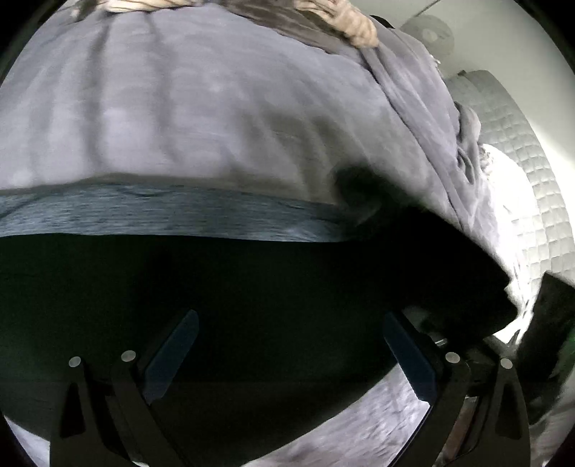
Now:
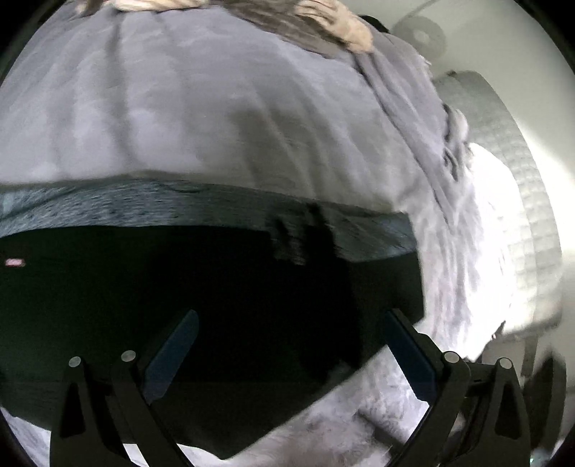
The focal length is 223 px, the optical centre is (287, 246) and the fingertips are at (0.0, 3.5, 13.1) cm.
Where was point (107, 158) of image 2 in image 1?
[75, 161]
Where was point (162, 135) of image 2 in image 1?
[133, 135]
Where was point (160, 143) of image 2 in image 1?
[129, 143]
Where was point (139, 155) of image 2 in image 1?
[107, 157]
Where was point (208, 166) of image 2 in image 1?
[178, 165]
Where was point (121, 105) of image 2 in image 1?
[96, 106]
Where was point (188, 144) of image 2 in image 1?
[159, 143]
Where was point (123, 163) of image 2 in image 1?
[89, 167]
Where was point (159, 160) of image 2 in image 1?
[126, 161]
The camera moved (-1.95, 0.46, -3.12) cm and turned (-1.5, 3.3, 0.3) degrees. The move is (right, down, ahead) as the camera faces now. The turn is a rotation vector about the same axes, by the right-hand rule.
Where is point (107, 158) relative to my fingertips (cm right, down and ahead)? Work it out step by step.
In image 1: (75, 161)
Lens distortion: too large to triangulate
Depth: about 11.2 cm
Right of the camera: about -13.1 cm
Down from the camera: about -6.4 cm
Offset = (right, down, depth) - fingertips = (-13.1, -6.4, 11.2) - (0.0, 3.5, 13.1) = (-13.1, -9.9, -1.9) cm
Between the fingers? no
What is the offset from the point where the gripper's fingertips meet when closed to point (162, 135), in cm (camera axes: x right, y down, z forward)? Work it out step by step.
In image 1: (133, 135)
Lens distortion: too large to triangulate
Depth: about 13.9 cm
Right of the camera: about -9.8 cm
Down from the camera: about -8.7 cm
Offset = (right, down, depth) - fingertips = (-9.8, -8.7, 13.9) - (0.0, 3.5, 13.1) = (-9.8, -12.2, 0.8) cm
Between the fingers? no
